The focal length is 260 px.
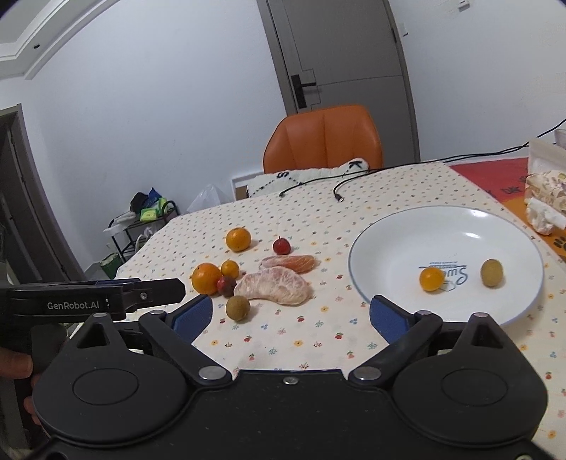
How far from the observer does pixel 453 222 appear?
0.943 feet

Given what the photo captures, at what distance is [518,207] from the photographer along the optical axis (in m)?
0.316

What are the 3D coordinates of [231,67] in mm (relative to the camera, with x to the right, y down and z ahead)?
(-408, -1123, 1503)

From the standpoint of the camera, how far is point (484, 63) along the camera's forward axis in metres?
0.681

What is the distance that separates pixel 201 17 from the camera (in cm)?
130.7

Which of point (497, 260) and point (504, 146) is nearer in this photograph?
point (497, 260)

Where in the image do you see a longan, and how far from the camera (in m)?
(492, 271), 0.198 m

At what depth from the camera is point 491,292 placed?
7.82 inches

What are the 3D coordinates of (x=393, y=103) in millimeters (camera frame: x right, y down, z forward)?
(703, -898, 1574)

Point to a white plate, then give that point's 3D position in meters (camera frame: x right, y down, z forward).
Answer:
(389,244), at (0.115, 0.013, 0.297)

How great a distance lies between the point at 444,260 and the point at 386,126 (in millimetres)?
1666

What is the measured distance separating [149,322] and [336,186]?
50.9cm

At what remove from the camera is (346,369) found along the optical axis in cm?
19.1

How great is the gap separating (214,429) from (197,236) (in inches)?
19.83

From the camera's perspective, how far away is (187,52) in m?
1.433

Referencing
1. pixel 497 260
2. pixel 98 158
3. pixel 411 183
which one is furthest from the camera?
pixel 98 158

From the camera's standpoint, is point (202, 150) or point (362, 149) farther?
point (202, 150)

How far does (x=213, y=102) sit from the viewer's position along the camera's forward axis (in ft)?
5.300

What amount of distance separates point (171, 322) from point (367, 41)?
193.0 centimetres
